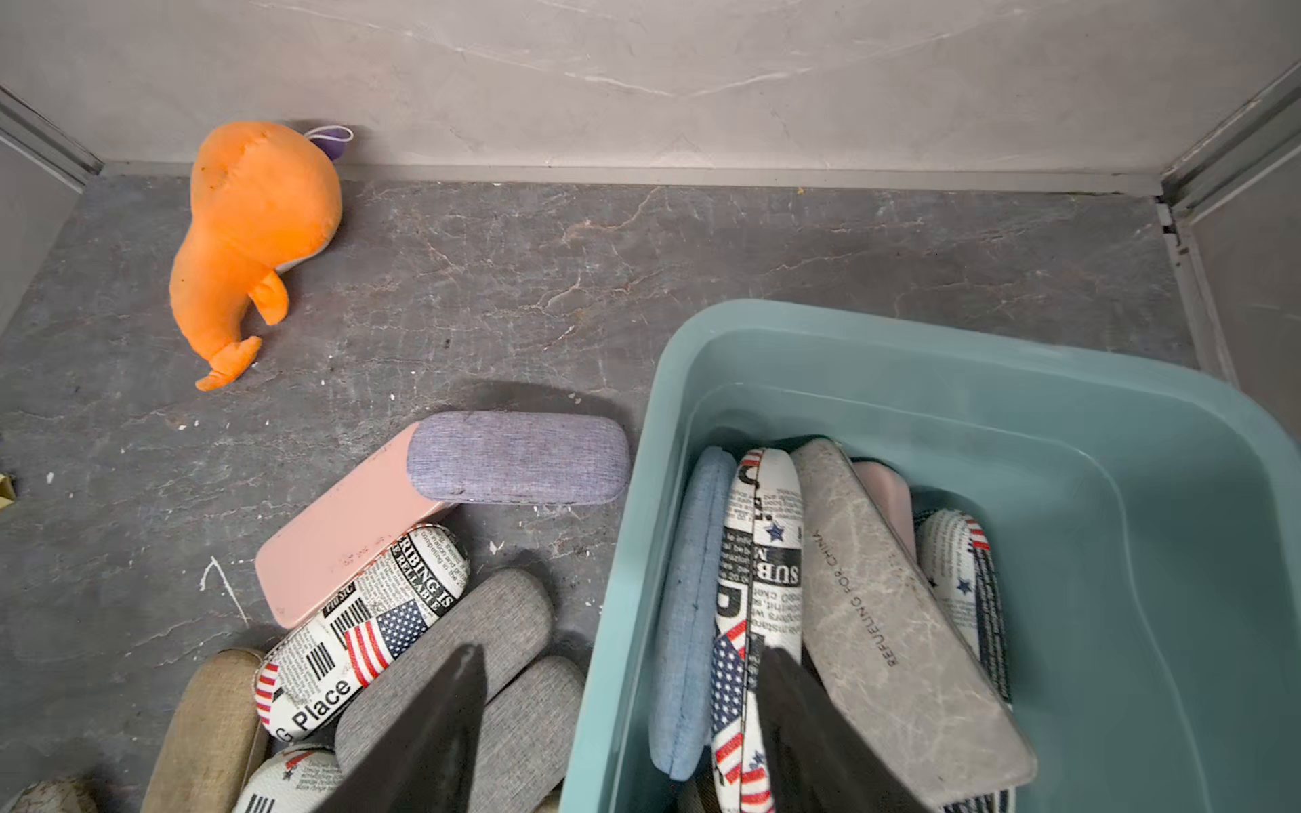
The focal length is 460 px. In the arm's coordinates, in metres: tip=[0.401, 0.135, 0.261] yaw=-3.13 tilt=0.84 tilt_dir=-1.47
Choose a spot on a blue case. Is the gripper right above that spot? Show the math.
Blue case: pixel (693, 618)
Going straight down, the gripper lands at: (650, 635)
Error right in the image ≈ 0.019 m
Error up in the image ≈ 0.004 m
Image right, in the arm's axes = (cos(yaw), sin(yaw)) = (cos(-3.13), sin(-3.13)) = (-1.000, -0.012)
Image up, in the arm's axes = (-sin(yaw), cos(yaw)) = (0.012, -1.000)
Move = error right × image right + error up × image up = 0.019 × (-1.000, -0.012) + 0.004 × (0.012, -1.000) = (-0.019, -0.004) m
Target = tip + move = (0.401, 0.135) + (-0.019, -0.004) = (0.382, 0.131) m
Distance to move = √((-0.019)² + (-0.004)²) = 0.019 m
Lined up (within 0.02 m)? 0.019 < 0.02, so yes
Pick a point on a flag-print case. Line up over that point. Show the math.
Flag-print case: pixel (764, 536)
Going straight down, the gripper lands at: (650, 635)
Error right in the image ≈ 0.050 m
Error up in the image ≈ 0.037 m
Image right, in the arm's axes = (cos(yaw), sin(yaw)) = (cos(-3.13), sin(-3.13)) = (-1.000, -0.012)
Image up, in the arm's axes = (-sin(yaw), cos(yaw)) = (0.012, -1.000)
Move = error right × image right + error up × image up = 0.050 × (-1.000, -0.012) + 0.037 × (0.012, -1.000) = (-0.050, -0.038) m
Target = tip + move = (0.401, 0.135) + (-0.050, -0.038) = (0.351, 0.097) m
Distance to move = √((-0.050)² + (-0.038)²) = 0.063 m
Lined up before the move (within 0.02 m)? 0.063 ≥ 0.02, so no
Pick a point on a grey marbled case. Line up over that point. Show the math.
Grey marbled case: pixel (895, 618)
Going straight down, the gripper lands at: (650, 635)
Error right in the image ≈ 0.117 m
Error up in the image ≈ 0.005 m
Image right, in the arm's axes = (cos(yaw), sin(yaw)) = (cos(-3.13), sin(-3.13)) = (-1.000, -0.012)
Image up, in the arm's axes = (-sin(yaw), cos(yaw)) = (0.012, -1.000)
Move = error right × image right + error up × image up = 0.117 × (-1.000, -0.012) + 0.005 × (0.012, -1.000) = (-0.117, -0.006) m
Target = tip + move = (0.401, 0.135) + (-0.117, -0.006) = (0.284, 0.129) m
Distance to move = √((-0.117)² + (-0.006)²) = 0.117 m
Lined up before the move (within 0.02 m)? 0.117 ≥ 0.02, so no
